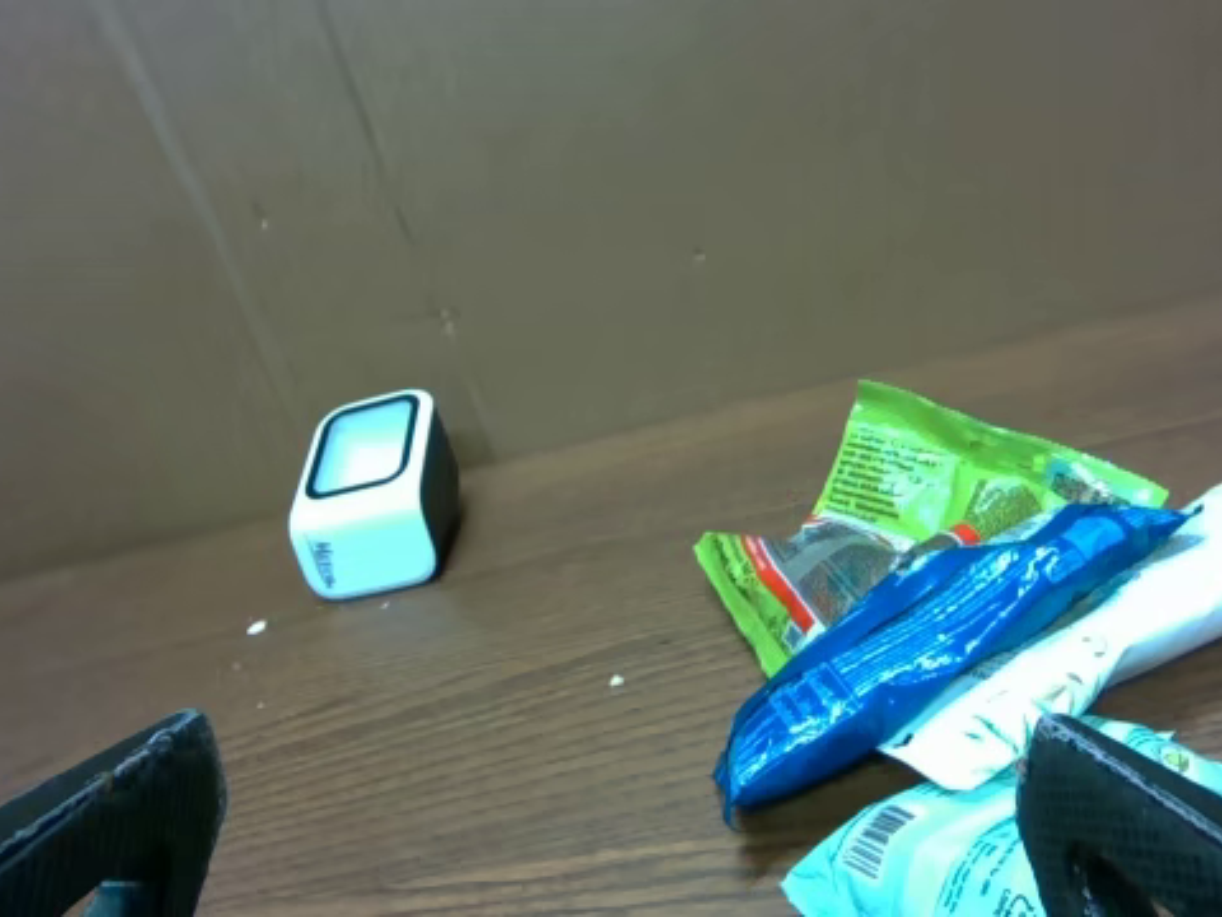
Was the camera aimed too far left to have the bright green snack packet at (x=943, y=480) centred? yes
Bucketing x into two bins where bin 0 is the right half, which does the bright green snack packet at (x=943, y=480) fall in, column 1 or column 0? column 0
